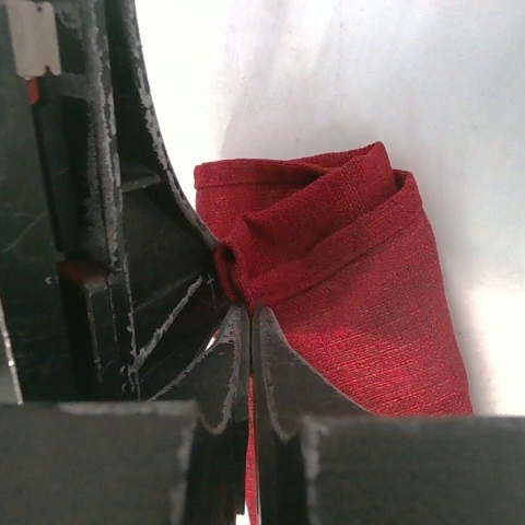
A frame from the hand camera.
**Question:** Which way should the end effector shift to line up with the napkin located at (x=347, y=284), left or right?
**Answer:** Looks like right.

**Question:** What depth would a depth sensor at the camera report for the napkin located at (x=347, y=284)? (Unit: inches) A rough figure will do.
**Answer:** 6 inches, roughly.

